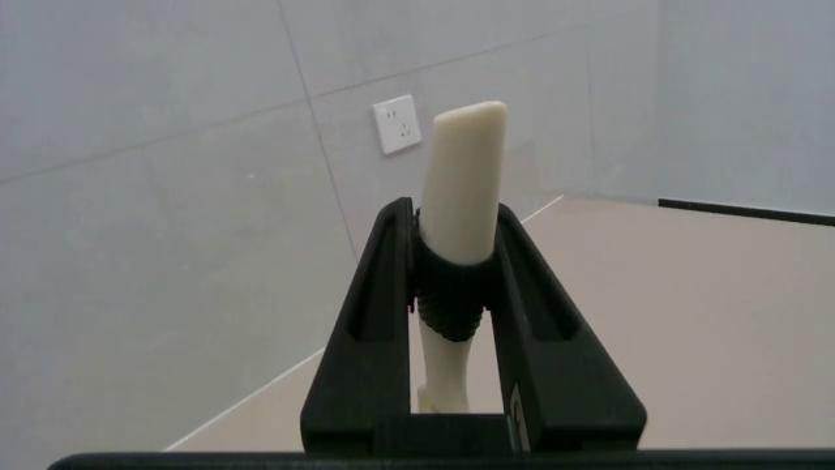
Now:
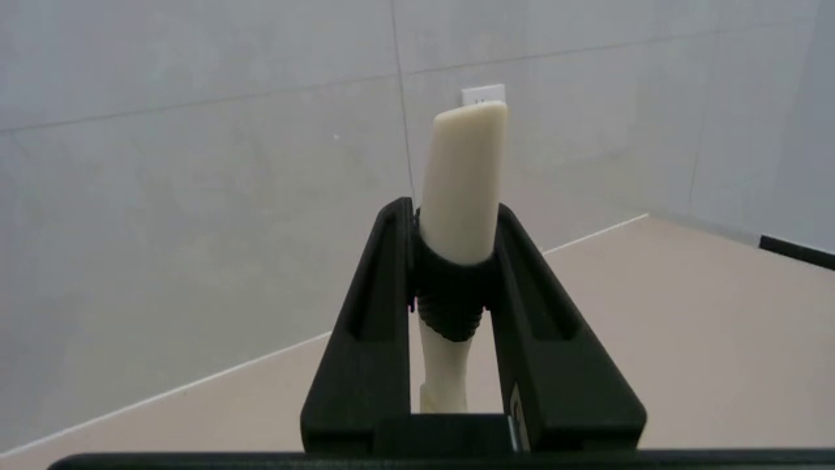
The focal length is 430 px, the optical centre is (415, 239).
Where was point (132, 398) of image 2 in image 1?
out of view
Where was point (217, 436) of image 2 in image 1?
out of view
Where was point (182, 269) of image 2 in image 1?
[103, 343]
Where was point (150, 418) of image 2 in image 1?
out of view
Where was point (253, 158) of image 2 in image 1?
[167, 207]
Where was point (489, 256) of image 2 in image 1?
on the gripper
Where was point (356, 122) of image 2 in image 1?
[272, 151]
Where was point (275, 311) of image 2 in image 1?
[221, 365]
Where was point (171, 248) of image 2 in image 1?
[87, 322]
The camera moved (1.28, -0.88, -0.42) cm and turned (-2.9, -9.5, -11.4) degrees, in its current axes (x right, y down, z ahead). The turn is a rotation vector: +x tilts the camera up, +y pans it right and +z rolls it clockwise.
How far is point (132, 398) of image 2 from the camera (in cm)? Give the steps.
Match in image 1: out of view, so can't triangulate
Depth by eye ≈ 48.1 cm
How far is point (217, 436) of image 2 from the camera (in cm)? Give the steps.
Match in image 1: out of view, so can't triangulate
Depth by eye ≈ 44.1 cm
